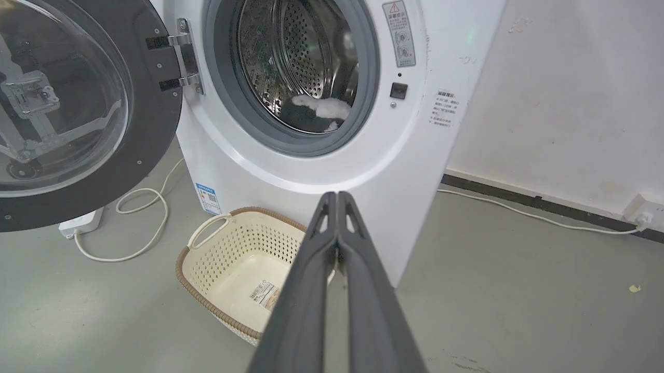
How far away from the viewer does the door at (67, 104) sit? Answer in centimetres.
around 33.0 centimetres
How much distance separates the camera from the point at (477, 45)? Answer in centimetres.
around 29.1 centimetres
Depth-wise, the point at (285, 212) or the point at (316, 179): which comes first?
the point at (316, 179)
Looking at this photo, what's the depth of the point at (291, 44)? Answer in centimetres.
around 78.1 centimetres
